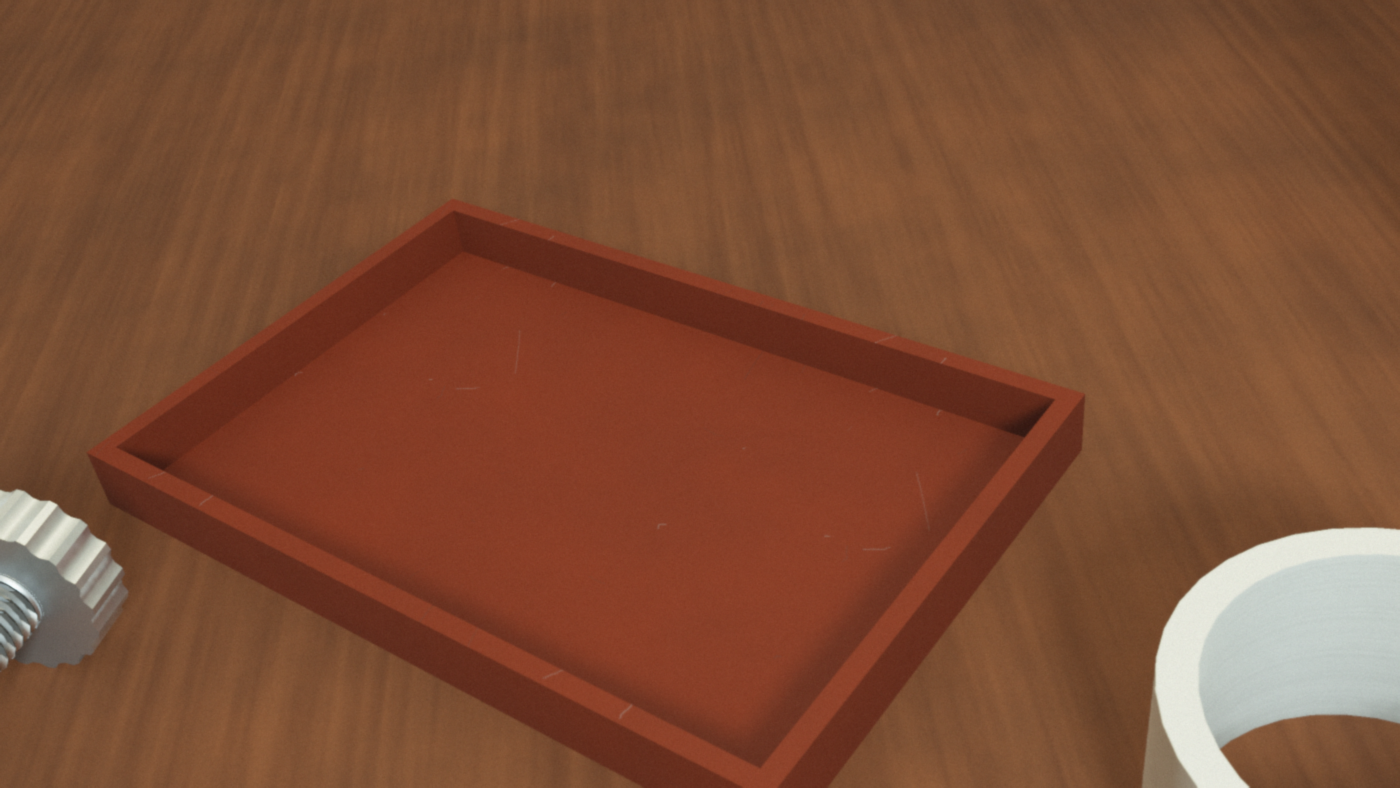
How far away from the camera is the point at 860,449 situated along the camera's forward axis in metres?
0.415

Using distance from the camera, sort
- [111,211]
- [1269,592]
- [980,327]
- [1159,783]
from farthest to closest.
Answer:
[111,211] → [980,327] → [1269,592] → [1159,783]

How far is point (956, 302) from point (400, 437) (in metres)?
0.171

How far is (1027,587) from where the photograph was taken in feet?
1.223

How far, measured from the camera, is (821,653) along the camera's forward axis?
0.359 meters

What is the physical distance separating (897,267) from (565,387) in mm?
115

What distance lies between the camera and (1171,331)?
0.447 metres

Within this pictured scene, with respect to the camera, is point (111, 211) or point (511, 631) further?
point (111, 211)

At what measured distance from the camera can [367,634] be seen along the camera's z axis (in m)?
0.380

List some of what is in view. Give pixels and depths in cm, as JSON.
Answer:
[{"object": "tray", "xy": [607, 492], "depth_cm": 41.2}]

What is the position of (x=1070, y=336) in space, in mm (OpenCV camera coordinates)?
(108, -17, 450)

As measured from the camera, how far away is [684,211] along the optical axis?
1.734 ft

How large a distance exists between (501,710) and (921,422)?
14.0 centimetres

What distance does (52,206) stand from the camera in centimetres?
57.9

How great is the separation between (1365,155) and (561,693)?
0.339m

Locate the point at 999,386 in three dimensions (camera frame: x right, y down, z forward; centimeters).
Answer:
(7.9, -0.2, 40.7)

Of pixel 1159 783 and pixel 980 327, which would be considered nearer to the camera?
pixel 1159 783

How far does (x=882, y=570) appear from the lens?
0.378 metres
